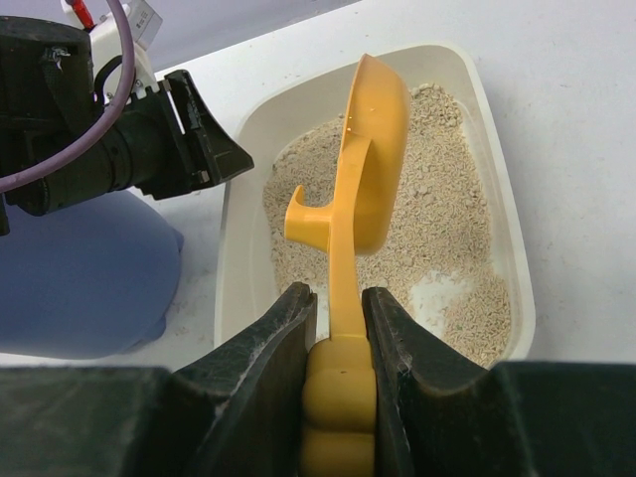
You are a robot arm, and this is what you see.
Input: quick q: the scoop at pixel (371, 150) farther from cam than point (365, 307)? True or false?
Output: True.
Input: what depth is point (214, 224) at
Roughly is fine.
Output: 23 inches.
Input: how far apart point (365, 307) and the scoop at pixel (371, 150)
Roughly is fine.
Output: 3 inches.
Input: Estimate how far point (488, 141) lies from point (180, 150) in the physical scene. Roughly is fine.
Output: 10 inches.
